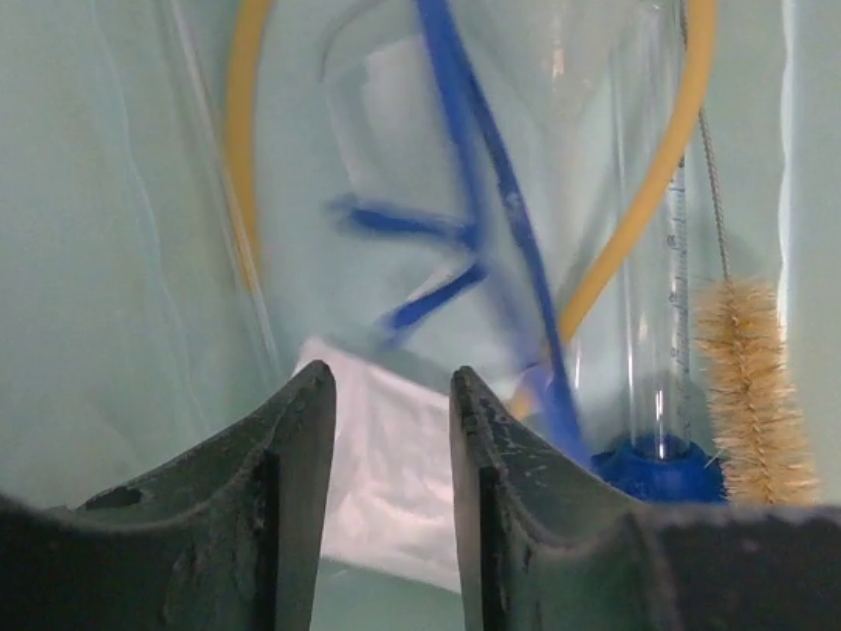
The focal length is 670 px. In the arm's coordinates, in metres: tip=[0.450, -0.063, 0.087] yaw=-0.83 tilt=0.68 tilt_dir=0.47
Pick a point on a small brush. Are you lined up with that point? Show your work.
Small brush: at (745, 371)
Going straight down, the gripper lands at: (354, 298)
Error right in the picture ≈ 0.115 m
Error up in the picture ≈ -0.017 m
Picture right, in the arm's axes = (cos(yaw), sin(yaw)) = (cos(-0.83), sin(-0.83)) = (0.675, -0.738)
Picture up, in the arm's axes = (-sin(yaw), cos(yaw)) = (0.738, 0.675)
Move = error right * picture right + error up * picture up = 0.115 * (0.675, -0.738) + (-0.017) * (0.738, 0.675) = (0.065, -0.096) m
New position = tip + move = (0.450, -0.063) + (0.065, -0.096) = (0.515, -0.159) m
Distance to move = sqrt(0.065^2 + (-0.096)^2) = 0.116 m
Lined up (within 0.02 m)? 0.116 >= 0.02, so no
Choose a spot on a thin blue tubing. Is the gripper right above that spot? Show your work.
Thin blue tubing: at (510, 199)
Going straight down, the gripper lands at: (354, 298)
Error right in the picture ≈ 0.051 m
Error up in the picture ≈ 0.032 m
Picture right, in the arm's axes = (cos(yaw), sin(yaw)) = (cos(-0.83), sin(-0.83)) = (0.675, -0.738)
Picture up, in the arm's axes = (-sin(yaw), cos(yaw)) = (0.738, 0.675)
Move = error right * picture right + error up * picture up = 0.051 * (0.675, -0.738) + 0.032 * (0.738, 0.675) = (0.058, -0.016) m
New position = tip + move = (0.450, -0.063) + (0.058, -0.016) = (0.508, -0.079) m
Distance to move = sqrt(0.058^2 + (-0.016)^2) = 0.060 m
Lined up (within 0.02 m)? 0.060 >= 0.02, so no
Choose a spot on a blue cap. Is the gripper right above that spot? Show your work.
Blue cap: at (655, 467)
Going straight down, the gripper lands at: (354, 298)
Error right in the picture ≈ 0.098 m
Error up in the picture ≈ -0.056 m
Picture right, in the arm's axes = (cos(yaw), sin(yaw)) = (cos(-0.83), sin(-0.83)) = (0.675, -0.738)
Picture up, in the arm's axes = (-sin(yaw), cos(yaw)) = (0.738, 0.675)
Move = error right * picture right + error up * picture up = 0.098 * (0.675, -0.738) + (-0.056) * (0.738, 0.675) = (0.025, -0.110) m
New position = tip + move = (0.450, -0.063) + (0.025, -0.110) = (0.475, -0.173) m
Distance to move = sqrt(0.025^2 + (-0.110)^2) = 0.113 m
Lined up (within 0.02 m)? 0.113 >= 0.02, so no
